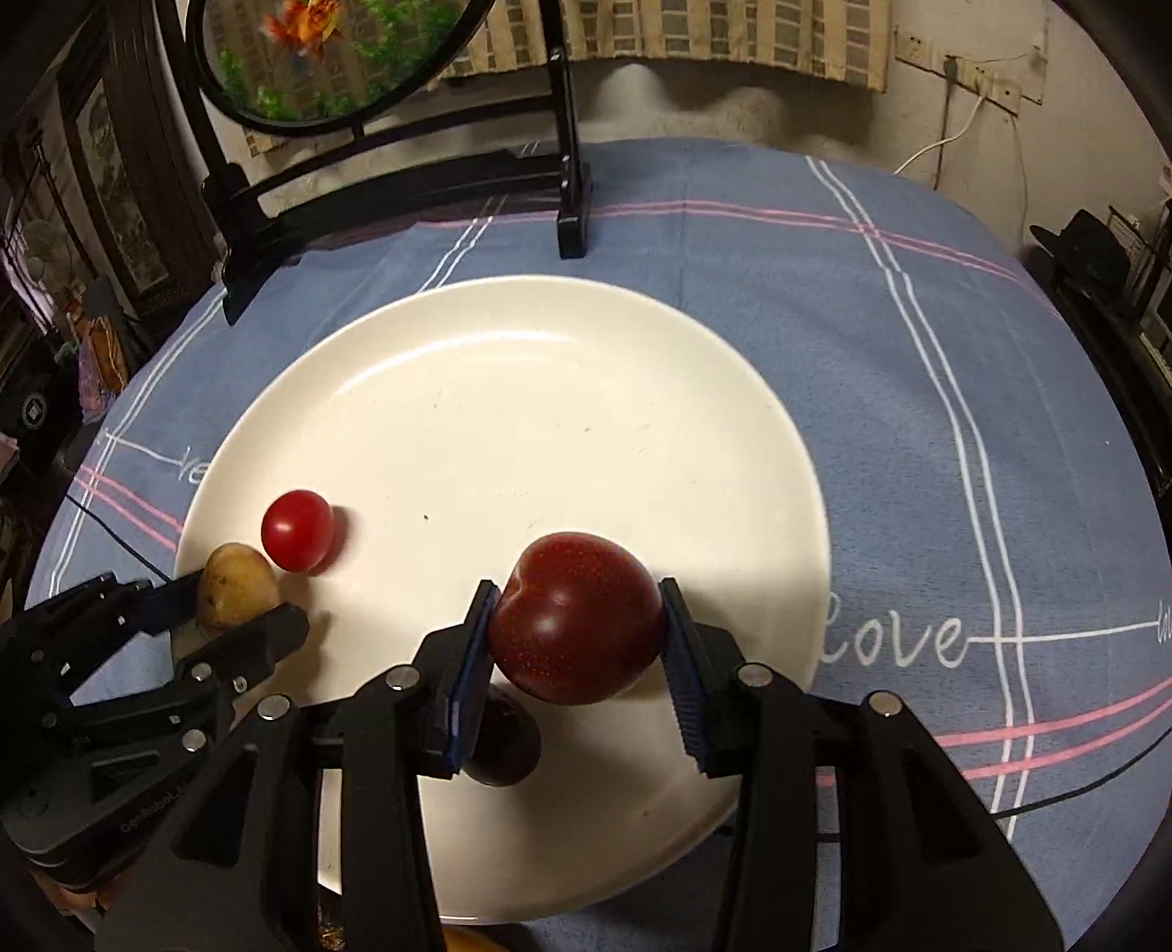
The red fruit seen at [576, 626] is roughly 4 centimeters across.
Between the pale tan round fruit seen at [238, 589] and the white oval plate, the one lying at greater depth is the white oval plate.
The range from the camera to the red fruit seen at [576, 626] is 9 centimeters.
